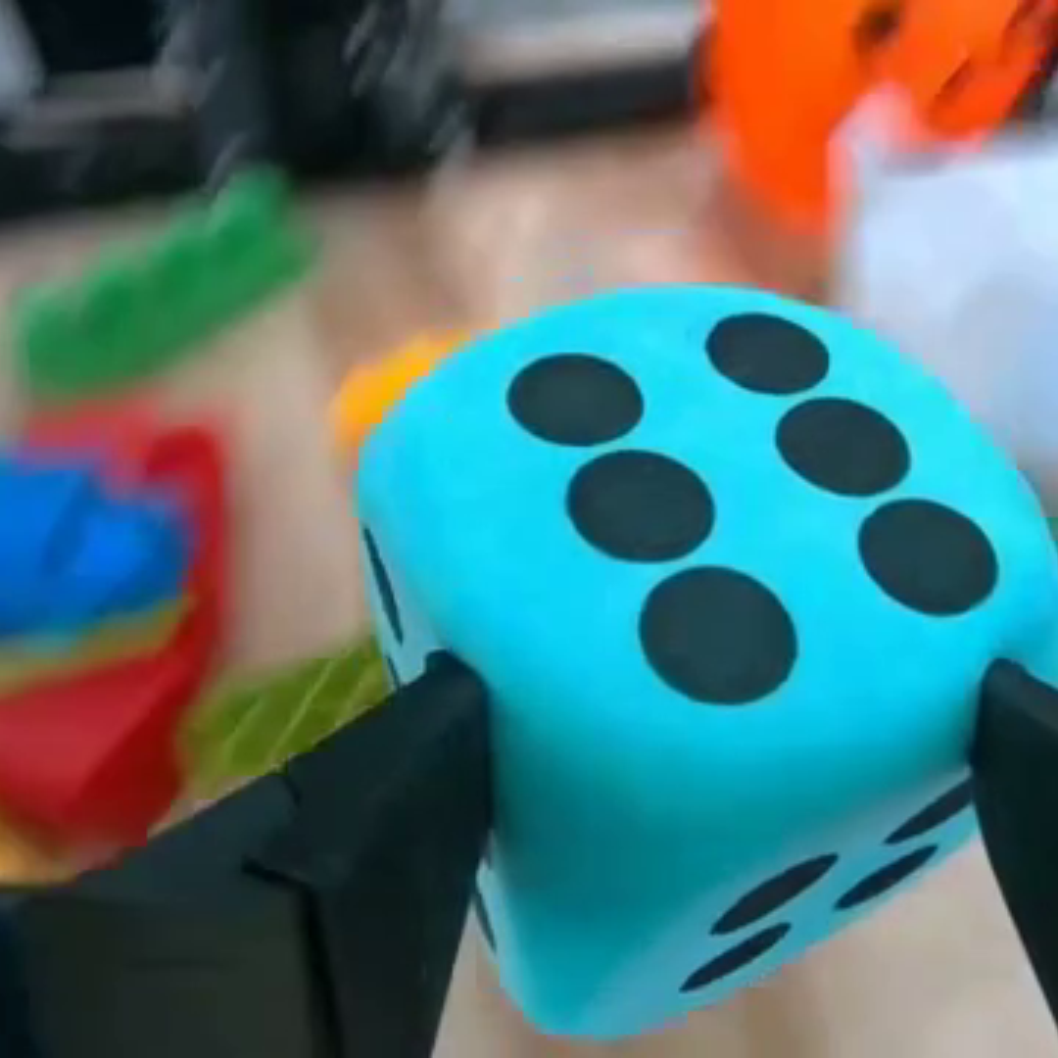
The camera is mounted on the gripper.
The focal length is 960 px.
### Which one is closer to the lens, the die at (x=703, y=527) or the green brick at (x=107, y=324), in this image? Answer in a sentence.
In the comparison between the die at (x=703, y=527) and the green brick at (x=107, y=324), the closer to the camera is the die.

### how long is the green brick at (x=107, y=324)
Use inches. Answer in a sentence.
The estimate for the length of the green brick at (x=107, y=324) is 4.9 in.

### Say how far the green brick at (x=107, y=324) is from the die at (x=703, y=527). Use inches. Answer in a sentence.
The segment joining the green brick at (x=107, y=324) and the die at (x=703, y=527) has a length of 13.0 in.

